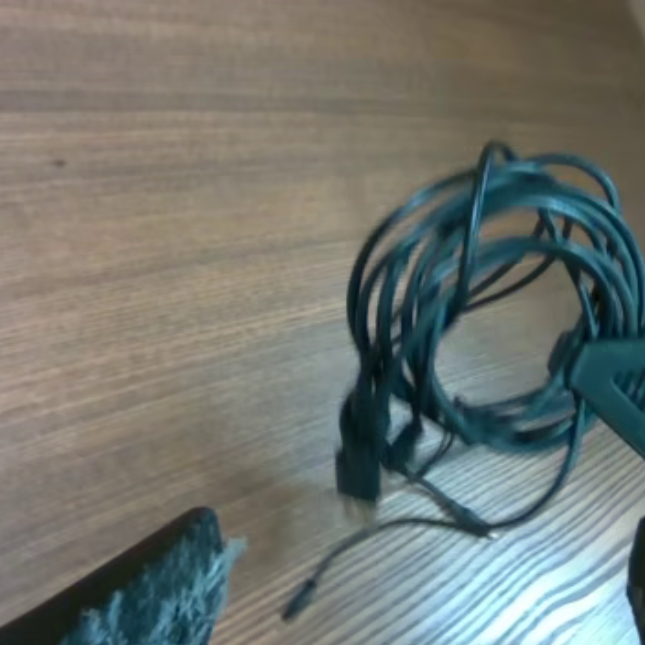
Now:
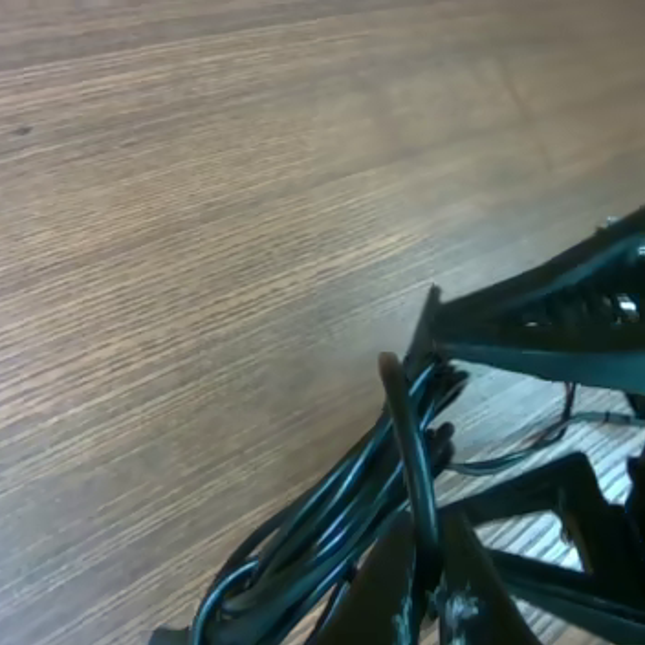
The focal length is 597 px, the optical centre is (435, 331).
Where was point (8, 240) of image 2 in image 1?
[31, 253]
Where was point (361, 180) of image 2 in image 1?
[332, 249]
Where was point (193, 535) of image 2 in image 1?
[151, 529]
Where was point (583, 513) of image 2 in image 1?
moved
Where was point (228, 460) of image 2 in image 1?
[190, 468]
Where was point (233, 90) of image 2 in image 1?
[238, 159]
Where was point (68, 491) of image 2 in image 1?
[49, 476]
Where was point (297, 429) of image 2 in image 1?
[253, 449]
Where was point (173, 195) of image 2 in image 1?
[176, 237]
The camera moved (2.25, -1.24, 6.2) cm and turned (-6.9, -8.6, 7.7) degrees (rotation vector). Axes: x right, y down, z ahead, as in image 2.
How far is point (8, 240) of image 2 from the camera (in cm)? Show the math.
Same point in image 1: (31, 253)
Lens distortion: too large to triangulate
Depth ≈ 25.2 cm
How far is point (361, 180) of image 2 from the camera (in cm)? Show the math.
Same point in image 1: (332, 249)
Lens distortion: small
With the camera's turn undone = (332, 249) rotated by (6.9, 8.6, -7.7) degrees = (406, 185)
Parallax in x = 406 - 361 = 45 px
Pixels from centre = 406 - 435 = -29 px
Depth = (focal length × move right - pixels from centre × move ahead) / parallax = (597 × 2.25 - (-29) × 6.2) / 45 = (1343.25 - (-179.8)) / 45 = 1523.05 / 45 = 33.8 cm
